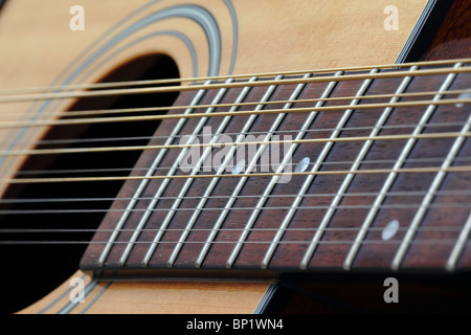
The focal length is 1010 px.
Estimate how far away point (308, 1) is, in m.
0.279
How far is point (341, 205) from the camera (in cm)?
22.1
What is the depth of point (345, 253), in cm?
21.4
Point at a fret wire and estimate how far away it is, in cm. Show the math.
Pixel: (394, 172)
Edges: (343, 266), (458, 63)
Apparent size = sqrt((458 - 343)**2 + (266 - 63)**2) = 233 px
Real size ~ 5.0 cm
Depth = focal length * real size / apparent size = 1010 * 5.0 / 233 = 21.7 cm
